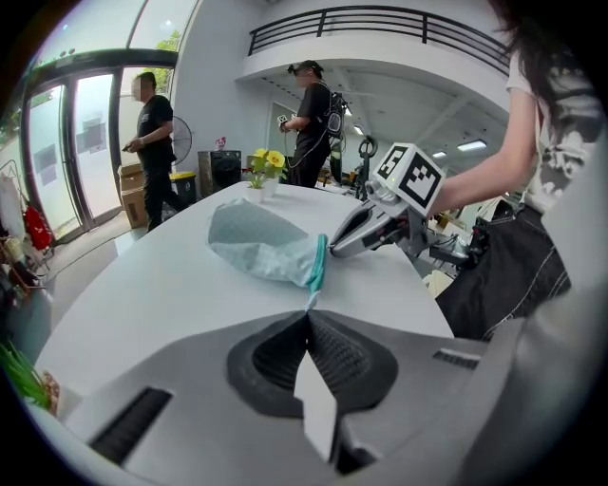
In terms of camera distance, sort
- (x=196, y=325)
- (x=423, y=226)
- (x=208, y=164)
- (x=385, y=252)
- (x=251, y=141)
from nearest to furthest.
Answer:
(x=196, y=325), (x=423, y=226), (x=385, y=252), (x=208, y=164), (x=251, y=141)

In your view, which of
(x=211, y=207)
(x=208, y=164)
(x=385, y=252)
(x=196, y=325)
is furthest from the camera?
(x=208, y=164)

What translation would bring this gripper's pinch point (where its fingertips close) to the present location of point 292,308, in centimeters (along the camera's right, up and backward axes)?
(-2.3, -3.0, -5.4)

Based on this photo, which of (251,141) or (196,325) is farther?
(251,141)

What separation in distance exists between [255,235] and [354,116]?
5353 mm

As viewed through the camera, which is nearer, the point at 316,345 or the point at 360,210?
the point at 316,345

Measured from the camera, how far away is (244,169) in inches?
106.13

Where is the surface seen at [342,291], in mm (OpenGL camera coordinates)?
(55, -74, -196)

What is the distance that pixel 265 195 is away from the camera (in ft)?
1.455

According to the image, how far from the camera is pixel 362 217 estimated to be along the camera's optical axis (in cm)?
23.4

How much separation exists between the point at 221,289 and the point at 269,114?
13.971ft

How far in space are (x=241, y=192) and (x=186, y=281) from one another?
41.1 cm

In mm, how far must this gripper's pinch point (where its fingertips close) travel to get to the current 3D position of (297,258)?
98

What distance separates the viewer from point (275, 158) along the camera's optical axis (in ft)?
1.332

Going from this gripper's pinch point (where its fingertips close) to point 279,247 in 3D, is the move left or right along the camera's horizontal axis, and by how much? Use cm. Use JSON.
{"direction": "left", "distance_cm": 4.7}

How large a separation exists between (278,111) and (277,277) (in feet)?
14.987

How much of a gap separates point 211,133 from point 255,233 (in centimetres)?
314.0

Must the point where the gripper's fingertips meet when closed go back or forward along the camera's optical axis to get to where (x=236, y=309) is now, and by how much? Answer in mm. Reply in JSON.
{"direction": "forward", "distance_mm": 39}

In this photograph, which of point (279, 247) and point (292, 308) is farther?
point (279, 247)

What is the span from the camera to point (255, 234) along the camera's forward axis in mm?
202

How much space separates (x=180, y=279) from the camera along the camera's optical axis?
162 mm

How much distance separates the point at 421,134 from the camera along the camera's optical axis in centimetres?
297.6

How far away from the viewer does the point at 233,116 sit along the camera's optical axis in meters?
2.147

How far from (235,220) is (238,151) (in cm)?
264.9

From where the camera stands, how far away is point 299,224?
0.345 m

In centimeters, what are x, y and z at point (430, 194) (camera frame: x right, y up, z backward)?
(15.6, 5.8, -13.8)

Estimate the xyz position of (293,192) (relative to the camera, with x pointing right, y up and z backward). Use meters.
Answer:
(-0.048, 0.202, -0.574)
